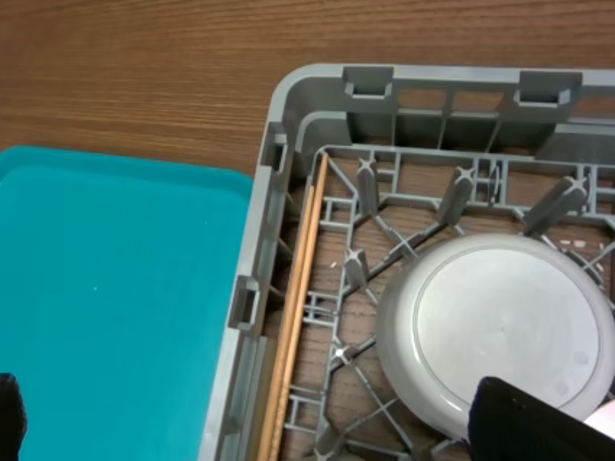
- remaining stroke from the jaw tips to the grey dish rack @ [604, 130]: 19.9 cm
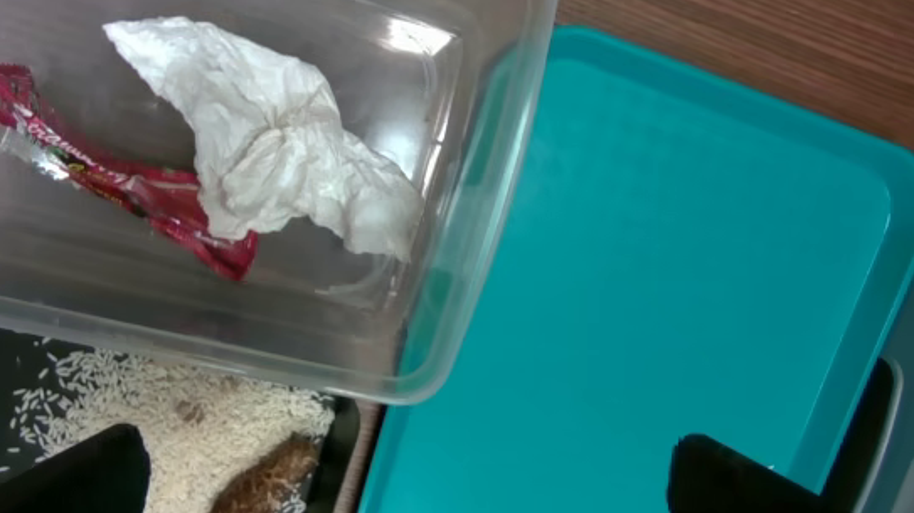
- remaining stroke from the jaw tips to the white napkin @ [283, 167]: 18.8 cm
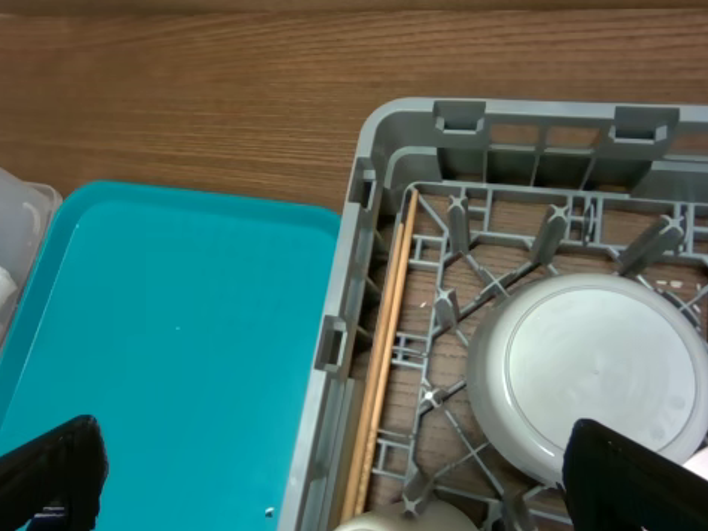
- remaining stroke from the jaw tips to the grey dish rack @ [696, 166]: 20.0 cm
